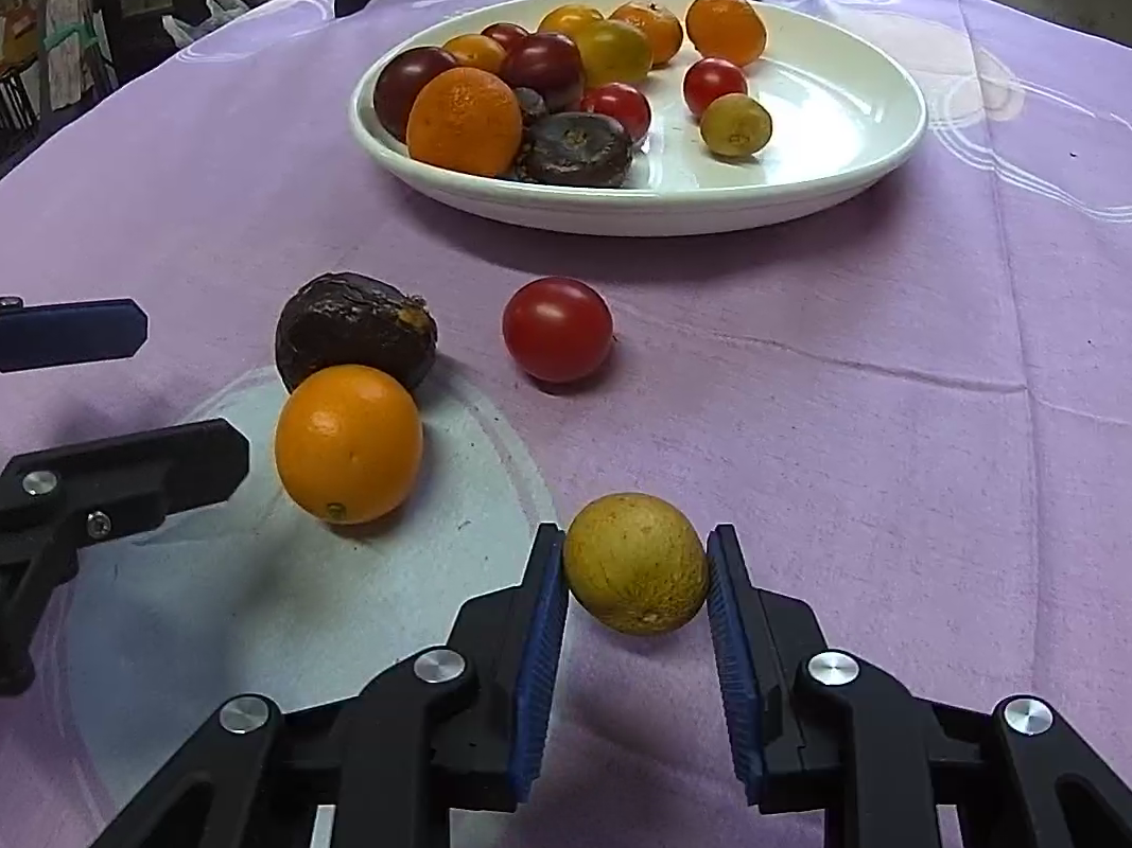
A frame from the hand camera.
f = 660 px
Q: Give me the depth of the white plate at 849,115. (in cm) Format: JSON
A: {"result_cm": 27.8}
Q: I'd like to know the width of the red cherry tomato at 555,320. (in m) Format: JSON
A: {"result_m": 0.030}
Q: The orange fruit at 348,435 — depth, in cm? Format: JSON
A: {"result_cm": 13.4}
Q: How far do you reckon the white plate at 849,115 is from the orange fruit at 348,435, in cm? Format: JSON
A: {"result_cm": 25.6}
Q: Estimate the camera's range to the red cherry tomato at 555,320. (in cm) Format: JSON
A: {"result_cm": 16.8}
